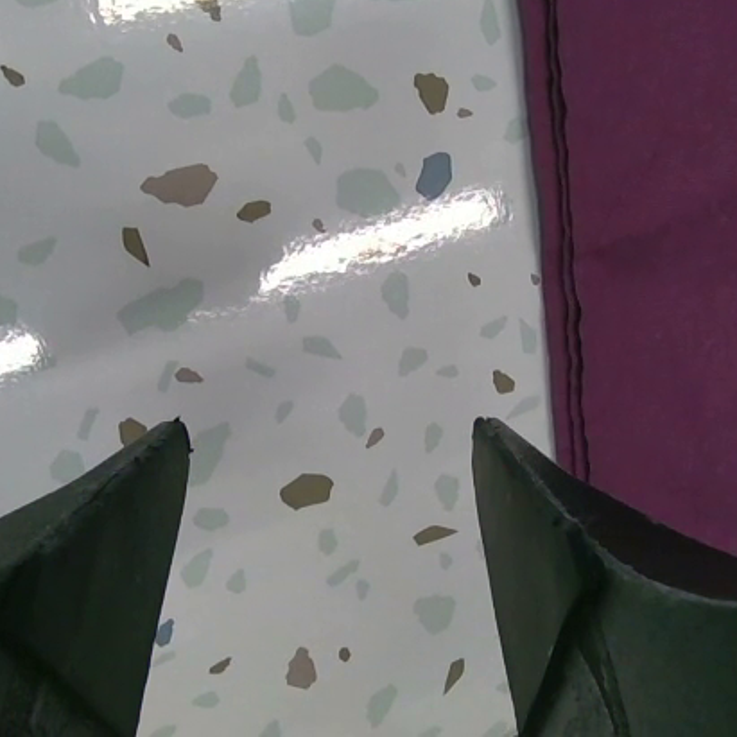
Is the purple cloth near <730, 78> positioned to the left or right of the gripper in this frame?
Relative to my fingers, the purple cloth near <730, 78> is on my right.
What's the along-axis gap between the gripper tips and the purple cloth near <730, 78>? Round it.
The purple cloth near <730, 78> lies ahead of the gripper tips, along the gripper axis, by 15 centimetres.
